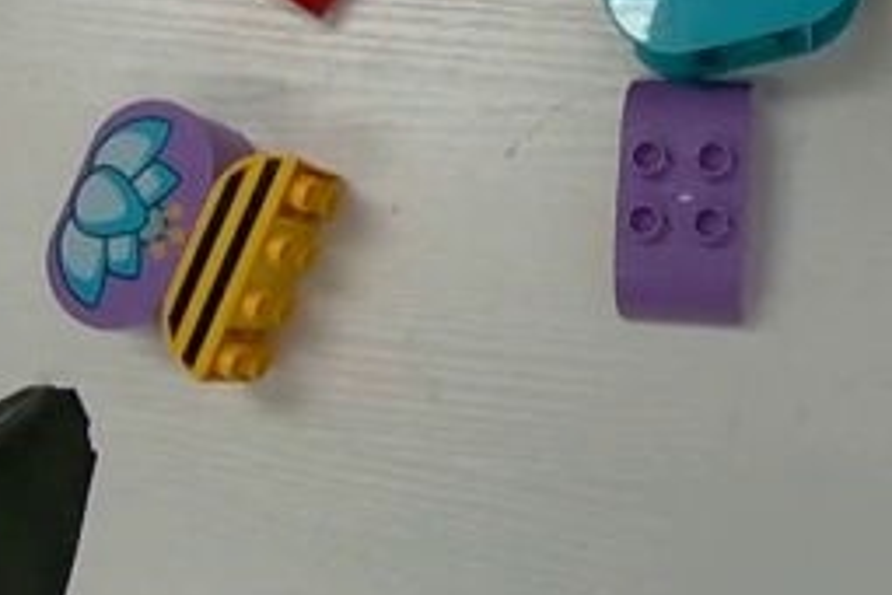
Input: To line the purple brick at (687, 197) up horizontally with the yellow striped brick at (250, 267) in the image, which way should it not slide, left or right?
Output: Right.
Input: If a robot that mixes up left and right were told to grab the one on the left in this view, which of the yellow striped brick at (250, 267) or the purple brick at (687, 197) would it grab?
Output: The purple brick.
